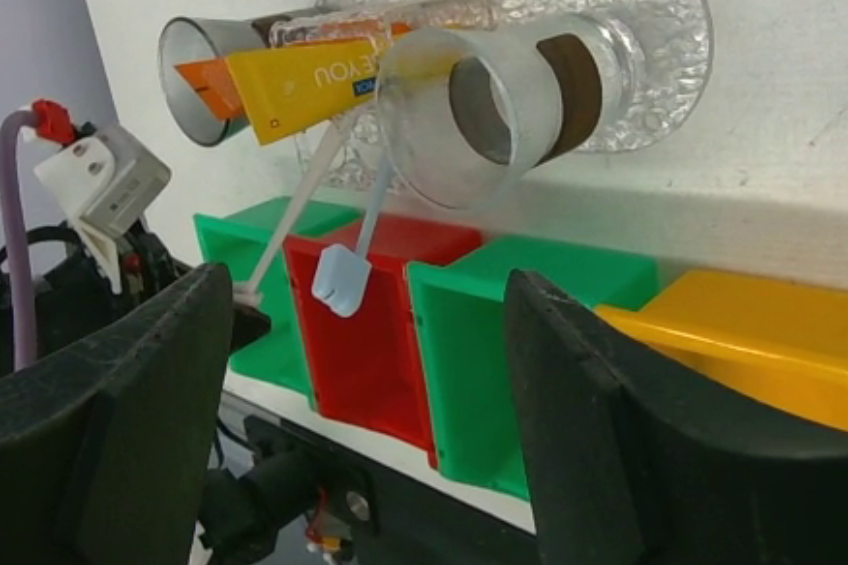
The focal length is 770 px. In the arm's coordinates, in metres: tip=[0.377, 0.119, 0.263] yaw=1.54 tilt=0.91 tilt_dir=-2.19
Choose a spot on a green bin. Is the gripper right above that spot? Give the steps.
Green bin: pixel (475, 289)
Going straight down, the gripper lands at: (824, 60)
Offset right in the picture ≈ -0.115 m
Offset up in the picture ≈ -0.131 m
Picture right, in the arm's axes = (cos(yaw), sin(yaw)) = (cos(1.54), sin(1.54)) = (0.031, 1.000)
Picture up, in the arm's axes = (-sin(yaw), cos(yaw)) = (-1.000, 0.031)
Move = offset right × picture right + offset up × picture up = -0.115 × (0.031, 1.000) + (-0.131) × (-1.000, 0.031) = (0.127, -0.119) m
Goal = tip + move = (0.377, 0.119) + (0.127, -0.119) = (0.504, 0.000) m
Distance to move = √(0.127² + (-0.119)²) = 0.174 m
Lined up (within 0.02 m)? 0.174 ≥ 0.02, so no
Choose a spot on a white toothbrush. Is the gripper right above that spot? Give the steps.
White toothbrush: pixel (341, 273)
Going straight down, the gripper lands at: (824, 60)
Offset right in the picture ≈ -0.138 m
Offset up in the picture ≈ -0.102 m
Picture right, in the arm's axes = (cos(yaw), sin(yaw)) = (cos(1.54), sin(1.54)) = (0.031, 1.000)
Picture up, in the arm's axes = (-sin(yaw), cos(yaw)) = (-1.000, 0.031)
Move = offset right × picture right + offset up × picture up = -0.138 × (0.031, 1.000) + (-0.102) × (-1.000, 0.031) = (0.098, -0.141) m
Goal = tip + move = (0.377, 0.119) + (0.098, -0.141) = (0.475, -0.022) m
Distance to move = √(0.098² + (-0.141)²) = 0.172 m
Lined up (within 0.02 m)? 0.172 ≥ 0.02, so no
